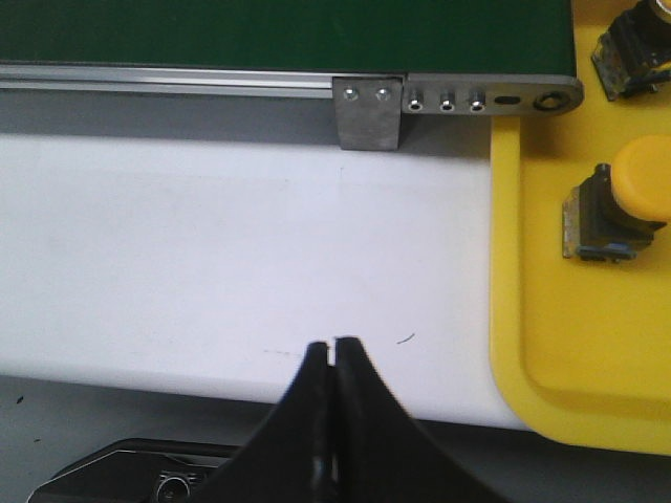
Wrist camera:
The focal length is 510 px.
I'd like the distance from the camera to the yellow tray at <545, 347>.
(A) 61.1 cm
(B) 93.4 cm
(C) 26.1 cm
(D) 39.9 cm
C
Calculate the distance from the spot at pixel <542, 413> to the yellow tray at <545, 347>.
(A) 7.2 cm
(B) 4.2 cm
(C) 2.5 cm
B
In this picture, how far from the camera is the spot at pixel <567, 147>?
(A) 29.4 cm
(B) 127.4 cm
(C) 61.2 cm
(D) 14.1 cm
A
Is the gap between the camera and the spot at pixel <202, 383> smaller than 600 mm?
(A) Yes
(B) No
A
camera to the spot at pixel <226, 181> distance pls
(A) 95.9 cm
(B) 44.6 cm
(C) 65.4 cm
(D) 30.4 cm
D
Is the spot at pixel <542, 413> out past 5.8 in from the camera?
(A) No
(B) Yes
B
